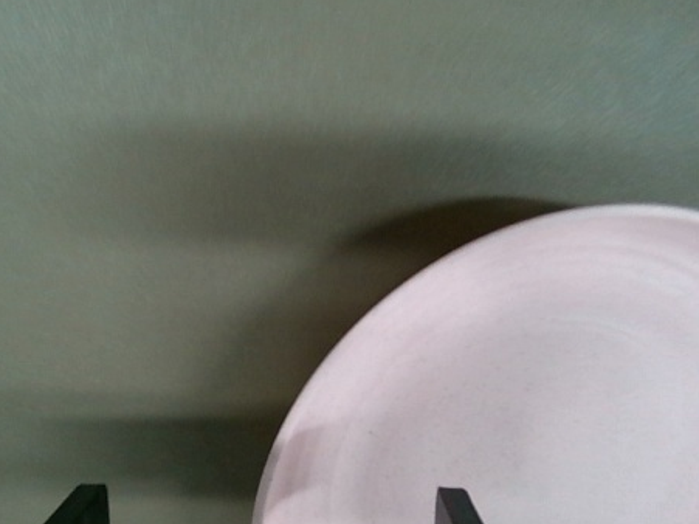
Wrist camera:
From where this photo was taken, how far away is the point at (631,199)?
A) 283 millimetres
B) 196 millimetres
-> B
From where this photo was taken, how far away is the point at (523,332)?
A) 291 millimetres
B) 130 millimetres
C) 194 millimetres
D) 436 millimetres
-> C
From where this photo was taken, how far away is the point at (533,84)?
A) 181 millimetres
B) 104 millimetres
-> A
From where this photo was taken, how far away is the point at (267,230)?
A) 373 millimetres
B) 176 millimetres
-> B
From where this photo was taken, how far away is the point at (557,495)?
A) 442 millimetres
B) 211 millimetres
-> B
